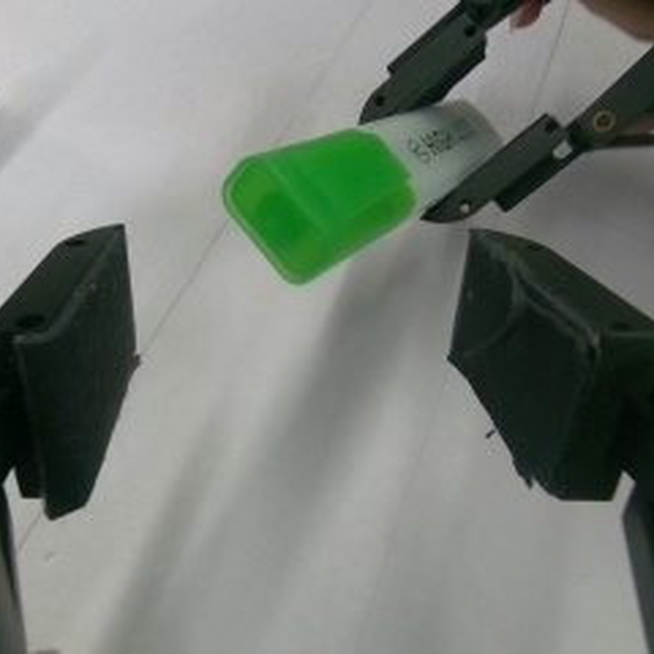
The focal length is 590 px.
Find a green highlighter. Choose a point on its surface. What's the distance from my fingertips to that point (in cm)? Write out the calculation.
Where the fingertips would meet: pixel (282, 301), depth ~ 10.8 cm
Green highlighter: pixel (317, 194), depth ~ 11.0 cm
Ahead = object depth - fingertip depth = 11.0 - 10.8 = 0.2 cm
Right of the fingertips ~ 0.7 cm
Down from the fingertips ~ -2.0 cm
Distance = sqrt(ahead**2 + right**2 + down**2) = sqrt(0.2**2 + 0.7**2 + (-2.0)**2) = 2.1 cm
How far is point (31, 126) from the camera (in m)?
0.218
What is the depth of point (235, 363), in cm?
18.9
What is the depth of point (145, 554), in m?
0.159
